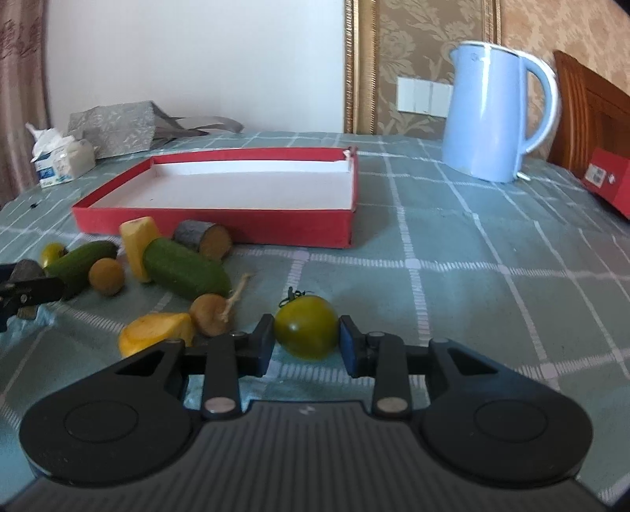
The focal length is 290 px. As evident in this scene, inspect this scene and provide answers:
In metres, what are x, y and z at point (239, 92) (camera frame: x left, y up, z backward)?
(0.196, 0.460, -0.760)

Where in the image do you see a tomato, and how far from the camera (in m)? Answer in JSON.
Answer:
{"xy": [306, 333], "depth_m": 0.125}

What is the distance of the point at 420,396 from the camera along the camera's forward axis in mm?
123

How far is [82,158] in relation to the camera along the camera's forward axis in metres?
0.491

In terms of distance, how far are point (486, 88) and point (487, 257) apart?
315mm

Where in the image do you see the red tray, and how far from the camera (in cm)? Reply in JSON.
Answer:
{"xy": [221, 219], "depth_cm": 23.2}

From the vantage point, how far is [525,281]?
0.201 meters

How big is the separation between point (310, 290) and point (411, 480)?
0.560 ft

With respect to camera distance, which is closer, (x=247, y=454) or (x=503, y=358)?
(x=247, y=454)

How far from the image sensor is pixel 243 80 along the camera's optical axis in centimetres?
74.0

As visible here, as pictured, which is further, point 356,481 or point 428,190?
point 428,190

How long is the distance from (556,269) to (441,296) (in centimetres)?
15.2

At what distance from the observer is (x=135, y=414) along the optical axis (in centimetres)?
4.7

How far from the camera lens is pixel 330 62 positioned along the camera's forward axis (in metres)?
0.687

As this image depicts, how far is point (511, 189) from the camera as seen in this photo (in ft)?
1.244

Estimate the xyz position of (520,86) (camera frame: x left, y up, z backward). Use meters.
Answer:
(-0.343, 0.260, -0.321)

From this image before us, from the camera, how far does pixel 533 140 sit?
0.348m

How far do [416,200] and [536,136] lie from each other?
0.274 metres
